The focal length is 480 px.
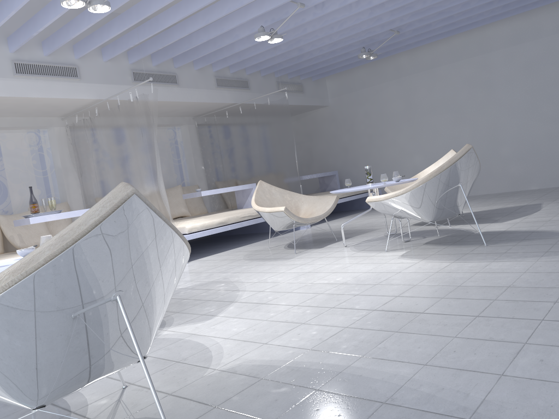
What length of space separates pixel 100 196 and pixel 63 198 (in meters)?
0.76

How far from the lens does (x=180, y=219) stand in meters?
6.92

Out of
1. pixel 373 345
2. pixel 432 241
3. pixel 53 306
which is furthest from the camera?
pixel 432 241

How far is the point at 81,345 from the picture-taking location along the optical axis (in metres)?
1.27

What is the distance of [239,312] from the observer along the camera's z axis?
2759 millimetres

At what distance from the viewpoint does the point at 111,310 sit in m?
1.29

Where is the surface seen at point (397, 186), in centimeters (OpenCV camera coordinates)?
(132, -26, 541)

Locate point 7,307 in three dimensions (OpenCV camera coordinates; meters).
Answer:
(-0.61, 0.22, 1.09)

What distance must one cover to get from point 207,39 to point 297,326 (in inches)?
166

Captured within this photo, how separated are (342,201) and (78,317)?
6435 mm

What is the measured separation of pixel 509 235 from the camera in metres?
3.78

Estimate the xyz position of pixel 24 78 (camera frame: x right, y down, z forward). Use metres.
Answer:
(-2.66, -1.37, 5.06)

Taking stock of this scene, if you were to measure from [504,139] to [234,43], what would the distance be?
4288 millimetres

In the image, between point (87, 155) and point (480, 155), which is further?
point (480, 155)

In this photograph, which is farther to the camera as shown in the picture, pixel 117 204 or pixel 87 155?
pixel 87 155

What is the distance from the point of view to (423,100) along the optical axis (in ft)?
26.5

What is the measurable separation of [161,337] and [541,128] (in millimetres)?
6562

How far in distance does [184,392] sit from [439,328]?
3.41ft

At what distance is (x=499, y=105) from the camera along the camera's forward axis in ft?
24.1

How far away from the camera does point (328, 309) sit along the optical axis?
2543 millimetres

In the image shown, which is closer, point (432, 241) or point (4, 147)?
point (432, 241)

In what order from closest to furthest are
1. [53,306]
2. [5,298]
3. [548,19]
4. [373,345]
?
[5,298], [53,306], [373,345], [548,19]

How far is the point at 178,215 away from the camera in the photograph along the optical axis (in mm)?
7350
